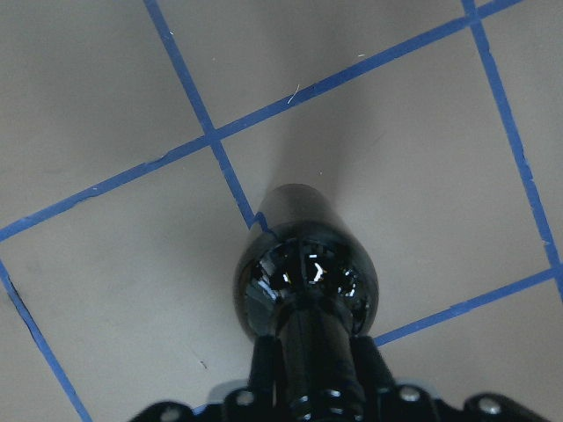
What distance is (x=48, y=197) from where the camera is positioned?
376 mm

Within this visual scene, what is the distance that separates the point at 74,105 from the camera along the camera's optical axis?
1.180 ft

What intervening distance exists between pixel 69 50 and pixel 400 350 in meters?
0.409

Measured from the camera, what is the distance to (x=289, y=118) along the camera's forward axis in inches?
14.07

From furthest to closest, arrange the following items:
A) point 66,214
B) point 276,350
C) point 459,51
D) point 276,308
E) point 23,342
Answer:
point 23,342, point 66,214, point 459,51, point 276,308, point 276,350

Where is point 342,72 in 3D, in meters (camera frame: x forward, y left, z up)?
(0.349, -0.048, 0.117)

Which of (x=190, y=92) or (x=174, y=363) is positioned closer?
(x=190, y=92)

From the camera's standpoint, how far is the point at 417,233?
374 mm

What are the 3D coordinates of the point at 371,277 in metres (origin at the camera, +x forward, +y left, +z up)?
(0.208, -0.043, -0.035)

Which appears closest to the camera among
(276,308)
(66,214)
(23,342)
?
(276,308)

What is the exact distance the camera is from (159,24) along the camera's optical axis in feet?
1.133

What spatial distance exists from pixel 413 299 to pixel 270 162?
0.187 m

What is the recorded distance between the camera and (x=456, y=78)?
1.142 ft

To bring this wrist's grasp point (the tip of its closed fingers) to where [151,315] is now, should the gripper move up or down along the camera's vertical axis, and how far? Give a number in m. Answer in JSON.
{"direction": "down", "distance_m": 0.044}

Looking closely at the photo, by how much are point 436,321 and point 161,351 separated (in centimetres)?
27.0

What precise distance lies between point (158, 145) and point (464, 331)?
33.5 centimetres

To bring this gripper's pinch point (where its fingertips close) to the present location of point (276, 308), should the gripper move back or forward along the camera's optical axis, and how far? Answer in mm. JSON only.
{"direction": "forward", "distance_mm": 24}

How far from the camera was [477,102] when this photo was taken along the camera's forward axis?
13.83 inches

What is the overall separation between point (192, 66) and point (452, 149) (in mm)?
239

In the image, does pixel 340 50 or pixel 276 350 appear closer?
pixel 276 350

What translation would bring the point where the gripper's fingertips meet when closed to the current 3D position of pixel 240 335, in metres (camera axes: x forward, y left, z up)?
(0.237, 0.056, -0.064)

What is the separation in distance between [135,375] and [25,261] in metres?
0.154

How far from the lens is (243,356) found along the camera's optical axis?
401mm

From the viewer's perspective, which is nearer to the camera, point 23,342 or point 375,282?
point 375,282

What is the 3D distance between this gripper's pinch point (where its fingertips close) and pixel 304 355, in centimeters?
3.0

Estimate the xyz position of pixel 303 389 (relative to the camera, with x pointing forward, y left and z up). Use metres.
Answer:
(0.118, -0.005, -0.053)

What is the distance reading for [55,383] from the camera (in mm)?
411
